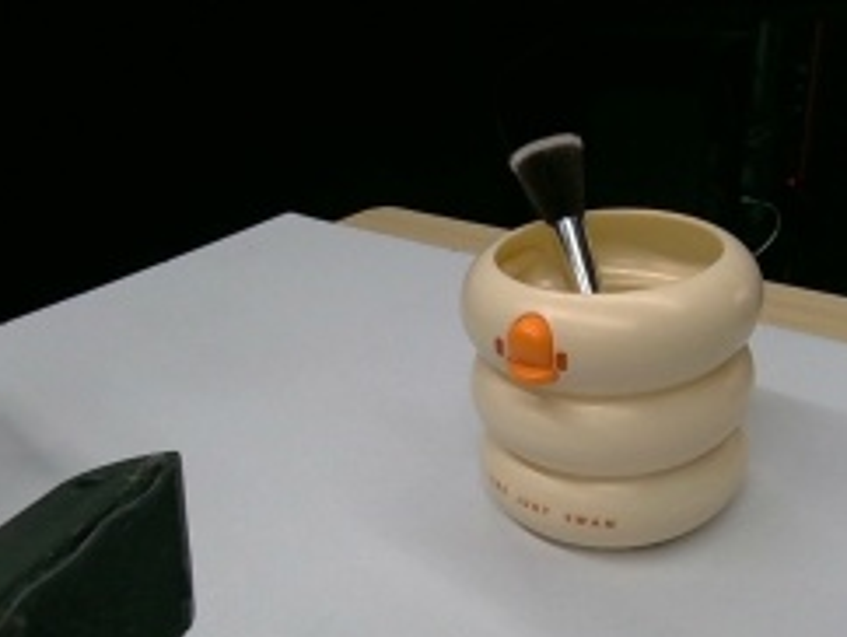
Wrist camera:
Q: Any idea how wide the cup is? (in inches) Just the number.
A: 3.7
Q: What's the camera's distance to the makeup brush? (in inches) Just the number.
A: 10.9
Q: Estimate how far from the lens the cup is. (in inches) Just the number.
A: 9.0
